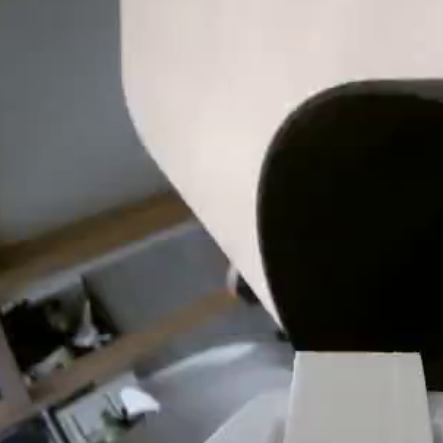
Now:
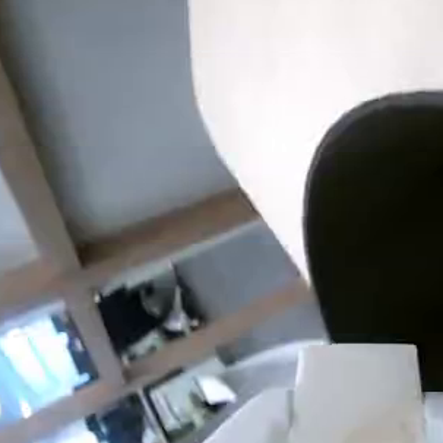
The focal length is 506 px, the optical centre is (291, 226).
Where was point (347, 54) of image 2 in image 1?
[284, 58]
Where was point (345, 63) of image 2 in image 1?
[282, 67]
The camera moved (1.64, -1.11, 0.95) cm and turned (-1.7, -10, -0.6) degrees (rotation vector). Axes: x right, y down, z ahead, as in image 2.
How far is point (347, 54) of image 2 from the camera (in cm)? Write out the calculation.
In image 1: (284, 58)
Lens distortion: small
Without the rotation = (284, 58) rotated by (1.7, 10, 0.6) degrees = (375, 39)
Parallax in x = 375 - 347 = 28 px
Pixels from centre = 375 - 291 = 84 px
Depth = (focal length * move right - pixels from centre * move ahead) / parallax = (506 * 1.64 - 84 * 0.95) / 28 = (829.84 - 79.8) / 28 = 750.04 / 28 = 26.8 cm
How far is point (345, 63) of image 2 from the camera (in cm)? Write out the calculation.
In image 1: (282, 67)
Lens distortion: small
Without the rotation = (282, 67) rotated by (1.7, 10, 0.6) degrees = (373, 49)
Parallax in x = 373 - 345 = 28 px
Pixels from centre = 373 - 291 = 82 px
Depth = (focal length * move right - pixels from centre * move ahead) / parallax = (506 * 1.64 - 82 * 0.95) / 28 = (829.84 - 77.9) / 28 = 751.94 / 28 = 26.9 cm
